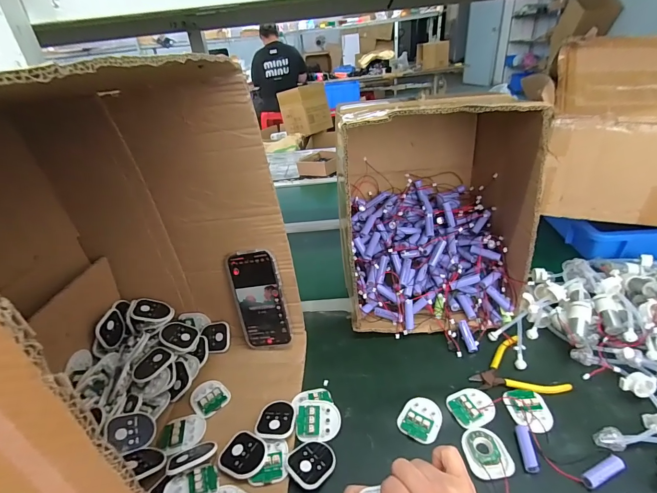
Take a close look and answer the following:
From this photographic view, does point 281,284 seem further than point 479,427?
Yes

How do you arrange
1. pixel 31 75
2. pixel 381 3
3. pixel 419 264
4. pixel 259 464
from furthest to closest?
pixel 381 3 > pixel 419 264 > pixel 259 464 > pixel 31 75

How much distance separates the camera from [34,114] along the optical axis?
18.04 inches

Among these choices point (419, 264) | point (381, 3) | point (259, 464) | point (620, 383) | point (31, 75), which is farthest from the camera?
point (381, 3)

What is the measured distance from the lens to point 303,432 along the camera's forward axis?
44.8cm

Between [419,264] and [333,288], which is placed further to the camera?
[333,288]

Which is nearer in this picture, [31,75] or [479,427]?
[31,75]

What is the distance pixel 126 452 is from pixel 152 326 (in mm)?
188

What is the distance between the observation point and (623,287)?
55.4cm

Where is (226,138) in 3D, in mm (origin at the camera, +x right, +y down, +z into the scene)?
(-132, -139, 446)

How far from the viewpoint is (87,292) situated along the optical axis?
1.677 feet

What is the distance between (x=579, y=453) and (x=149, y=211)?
645 mm

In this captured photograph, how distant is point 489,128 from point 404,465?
56.7cm

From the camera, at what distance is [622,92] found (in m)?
0.585

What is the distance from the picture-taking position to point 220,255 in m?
0.562

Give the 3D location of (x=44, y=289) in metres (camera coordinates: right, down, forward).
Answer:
(-0.410, 0.062, 0.500)

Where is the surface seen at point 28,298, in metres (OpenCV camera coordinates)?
(-0.421, 0.072, 0.485)

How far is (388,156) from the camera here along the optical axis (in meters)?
0.714

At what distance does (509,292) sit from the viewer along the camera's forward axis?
0.575 meters

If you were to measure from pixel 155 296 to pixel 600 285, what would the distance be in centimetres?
74.3

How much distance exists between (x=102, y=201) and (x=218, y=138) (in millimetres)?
224

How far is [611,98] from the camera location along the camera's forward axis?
585mm

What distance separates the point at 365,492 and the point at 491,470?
156 mm
